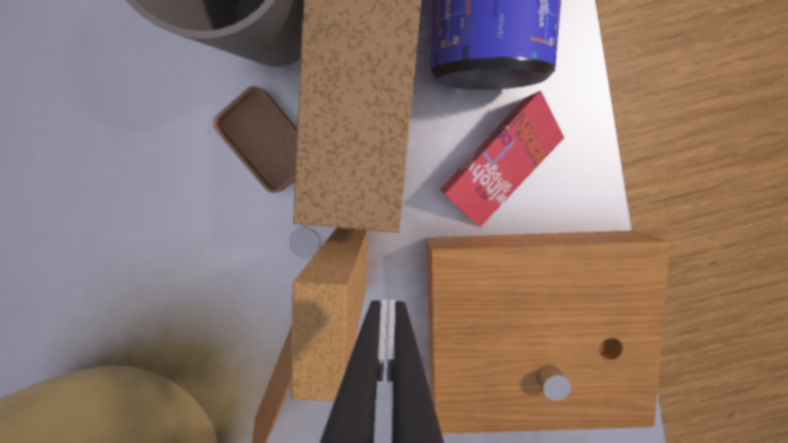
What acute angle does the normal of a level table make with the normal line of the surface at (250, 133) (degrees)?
0
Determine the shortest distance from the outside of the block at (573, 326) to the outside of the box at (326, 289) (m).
0.04
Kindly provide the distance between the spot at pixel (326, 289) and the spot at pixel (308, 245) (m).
0.14
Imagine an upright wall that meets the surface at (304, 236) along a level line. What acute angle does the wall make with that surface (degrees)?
90
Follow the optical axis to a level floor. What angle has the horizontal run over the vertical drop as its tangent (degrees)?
9
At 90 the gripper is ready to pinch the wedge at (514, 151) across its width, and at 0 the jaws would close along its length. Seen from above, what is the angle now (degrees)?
50
